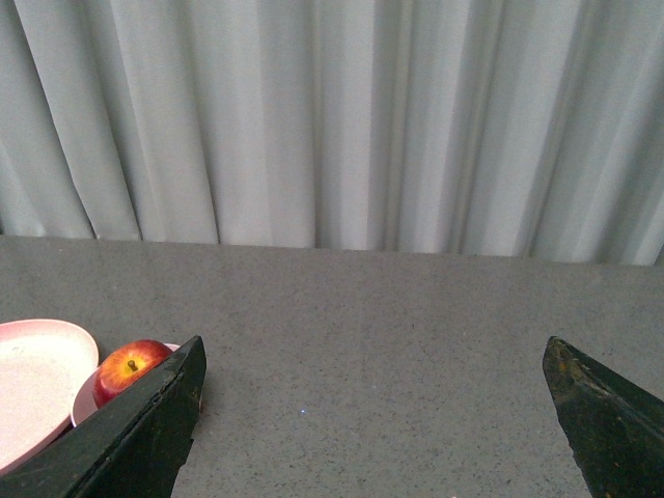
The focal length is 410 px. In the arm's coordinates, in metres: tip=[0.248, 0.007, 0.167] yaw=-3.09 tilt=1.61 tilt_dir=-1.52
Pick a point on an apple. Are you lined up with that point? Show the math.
Apple: pixel (130, 362)
Going straight down, the gripper lands: below the image
Gap right in the image ≈ -0.194 m
Gap up in the image ≈ 0.201 m
Image right, in the arm's axes = (cos(yaw), sin(yaw)) = (cos(-3.09), sin(-3.09)) = (-0.999, -0.052)
Image up, in the arm's axes = (-sin(yaw), cos(yaw)) = (0.052, -0.999)
Move = gap right × image right + gap up × image up = -0.194 × (-0.999, -0.052) + 0.201 × (0.052, -0.999) = (0.204, -0.191) m
Goal = tip + move = (0.248, 0.007) + (0.204, -0.191) = (0.452, -0.184) m
Length of the move = √(0.204² + (-0.191)²) = 0.279 m
Lined up (within 0.02 m)? 0.279 ≥ 0.02, so no
